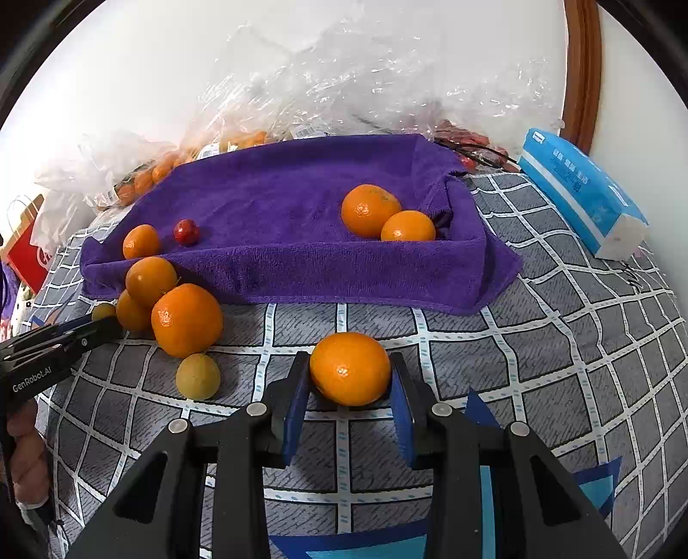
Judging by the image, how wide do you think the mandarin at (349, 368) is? roughly 3.3 cm
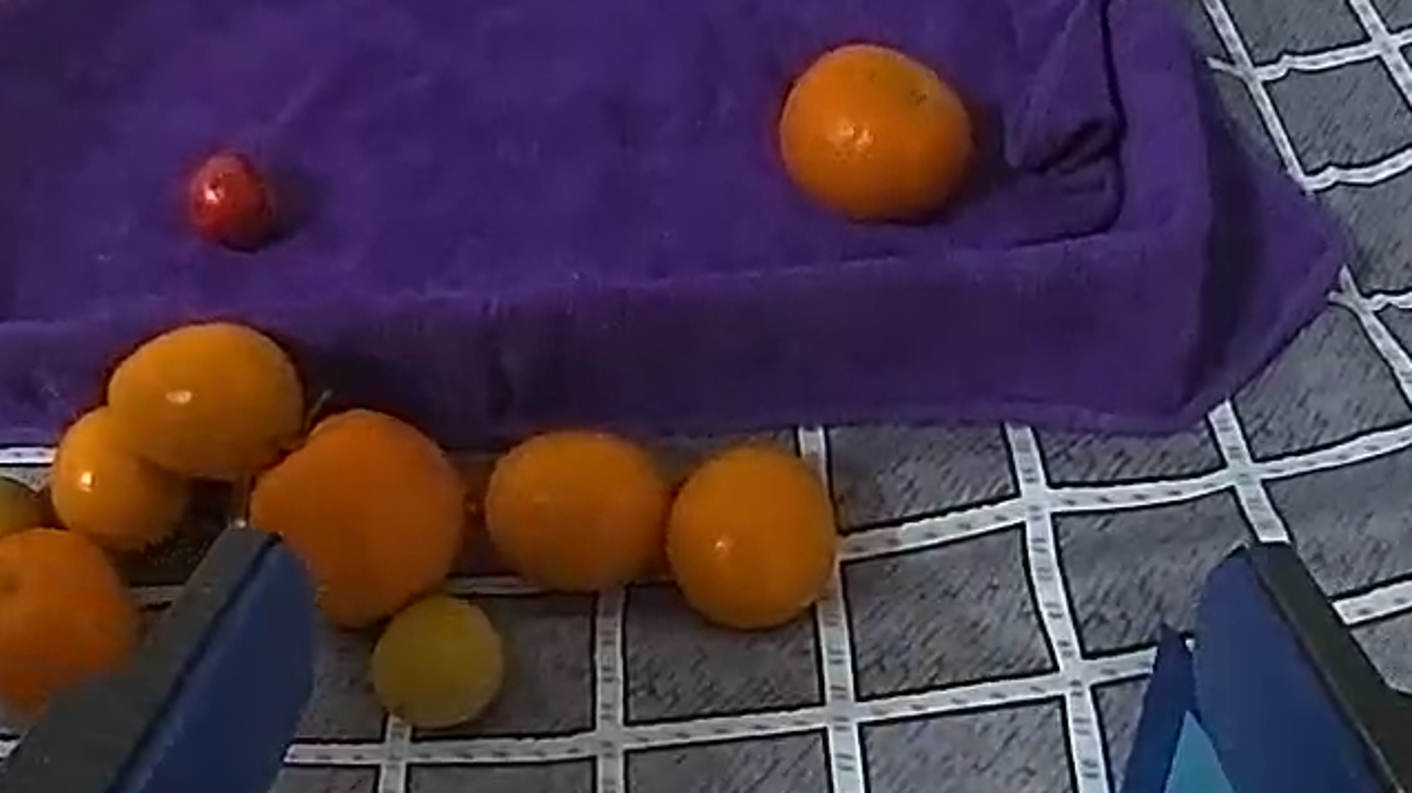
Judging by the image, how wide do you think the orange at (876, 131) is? roughly 4.4 cm
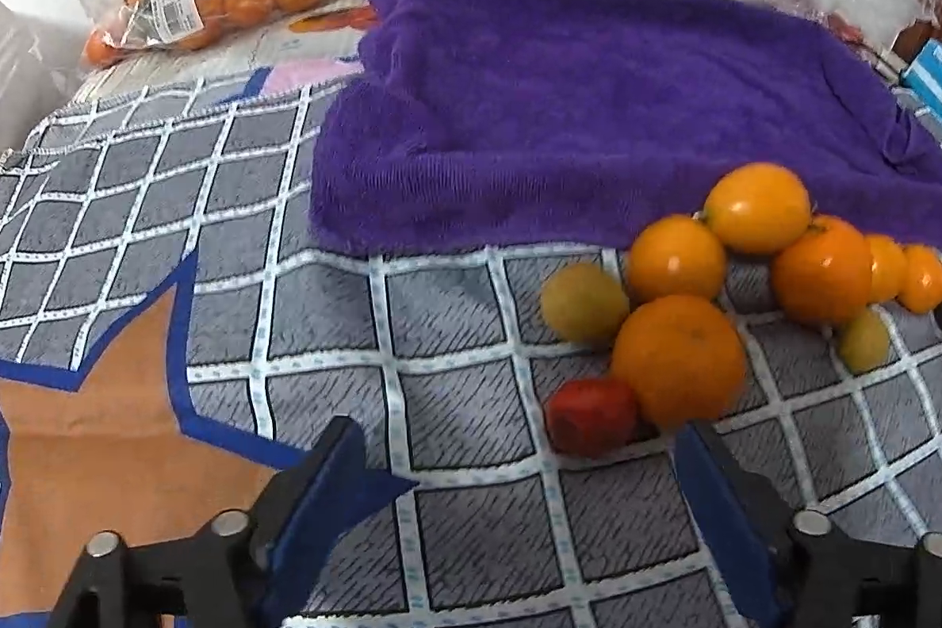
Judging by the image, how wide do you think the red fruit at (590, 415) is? roughly 2.6 cm
